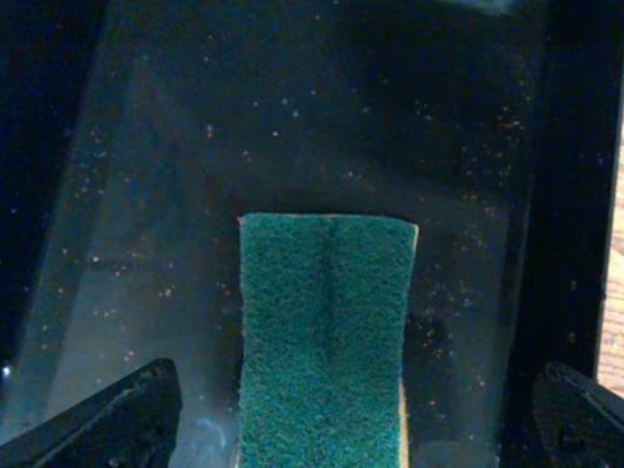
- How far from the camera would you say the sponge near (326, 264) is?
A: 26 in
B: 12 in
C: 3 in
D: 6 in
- D
